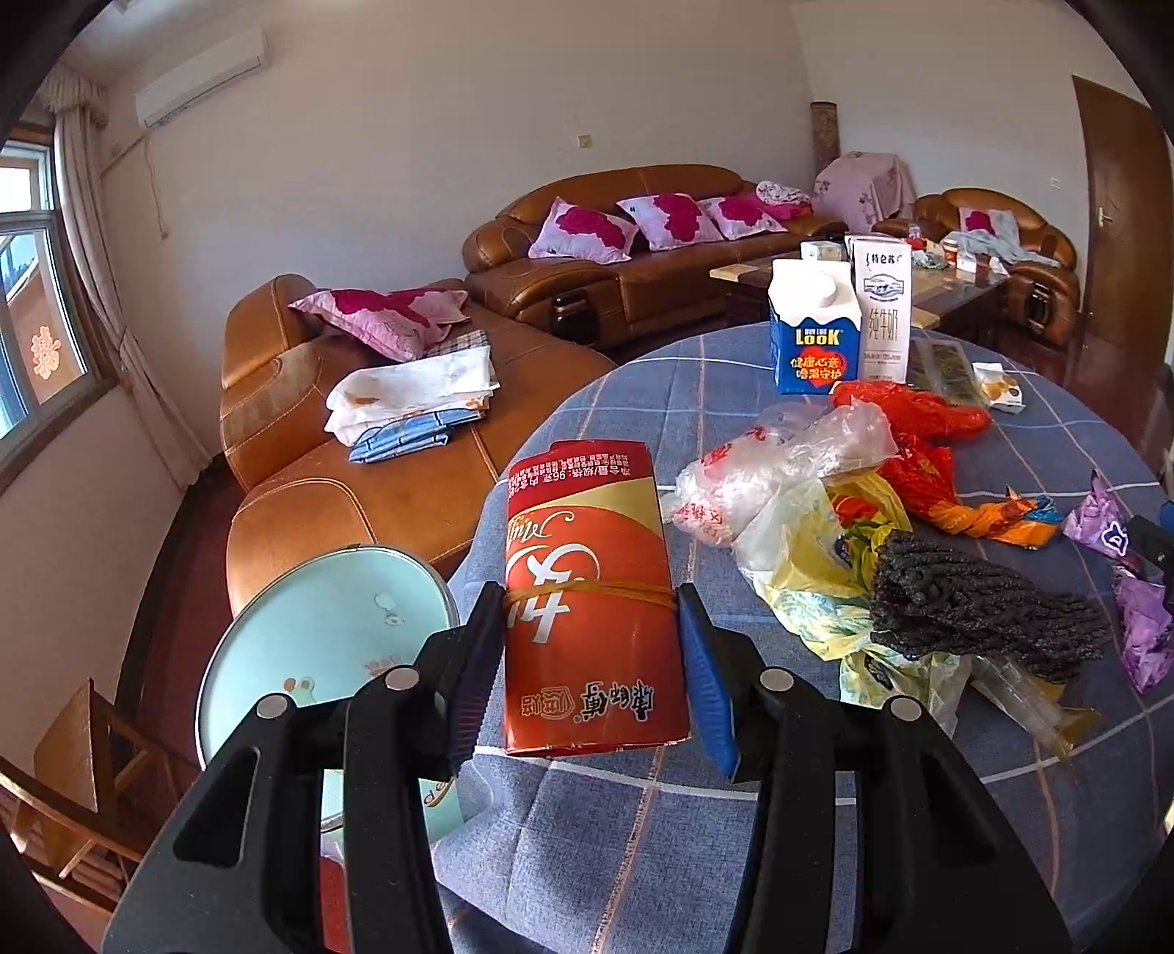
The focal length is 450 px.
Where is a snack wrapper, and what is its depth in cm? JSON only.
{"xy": [593, 654], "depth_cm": 9.8}
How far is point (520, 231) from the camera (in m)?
2.059
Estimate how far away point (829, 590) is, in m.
0.149
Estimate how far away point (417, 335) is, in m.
1.324
